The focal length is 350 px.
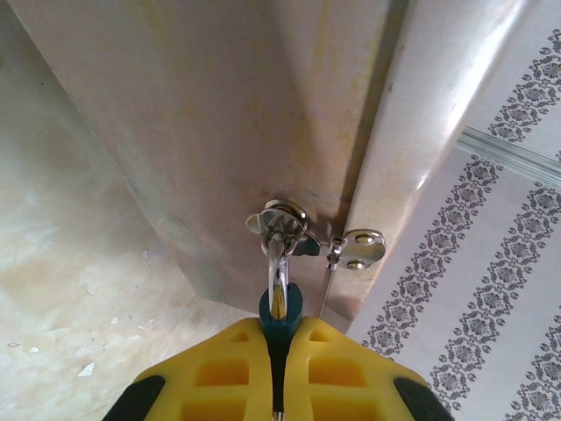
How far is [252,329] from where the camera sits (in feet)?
0.275

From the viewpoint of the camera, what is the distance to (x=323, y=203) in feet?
0.287

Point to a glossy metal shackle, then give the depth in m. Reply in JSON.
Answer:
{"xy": [278, 258], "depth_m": 0.088}

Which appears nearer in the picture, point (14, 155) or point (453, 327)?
point (14, 155)

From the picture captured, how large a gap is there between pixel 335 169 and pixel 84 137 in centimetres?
12.9

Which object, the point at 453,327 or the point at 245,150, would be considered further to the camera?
the point at 453,327

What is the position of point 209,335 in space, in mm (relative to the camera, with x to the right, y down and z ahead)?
(-81, 153, 430)

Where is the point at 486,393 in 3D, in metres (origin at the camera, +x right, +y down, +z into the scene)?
(0.391, 0.332, 0.629)

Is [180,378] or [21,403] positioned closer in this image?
[180,378]

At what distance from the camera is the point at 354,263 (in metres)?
0.104

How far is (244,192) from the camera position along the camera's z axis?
9.6 centimetres

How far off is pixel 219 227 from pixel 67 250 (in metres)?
0.109

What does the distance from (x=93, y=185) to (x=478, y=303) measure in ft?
2.405

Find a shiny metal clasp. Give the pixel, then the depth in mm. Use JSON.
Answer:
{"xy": [279, 220], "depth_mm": 92}

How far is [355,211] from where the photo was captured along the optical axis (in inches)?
3.40

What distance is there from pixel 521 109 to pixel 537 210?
216 mm

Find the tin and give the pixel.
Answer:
(220, 132)

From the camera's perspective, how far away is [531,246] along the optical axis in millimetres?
688

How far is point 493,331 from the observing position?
657 mm

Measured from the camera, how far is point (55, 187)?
0.155 m
